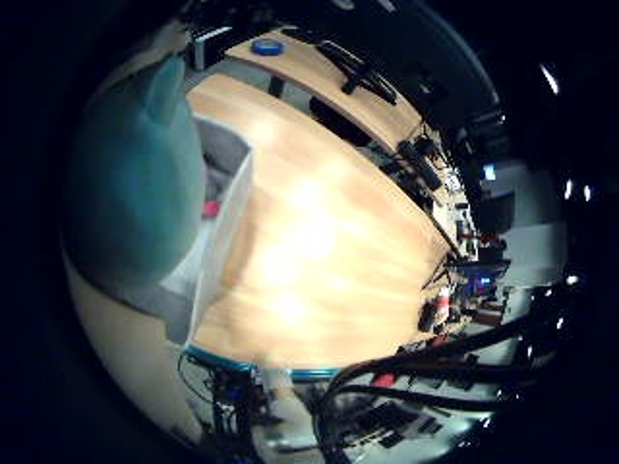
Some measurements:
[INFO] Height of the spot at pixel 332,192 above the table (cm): 0
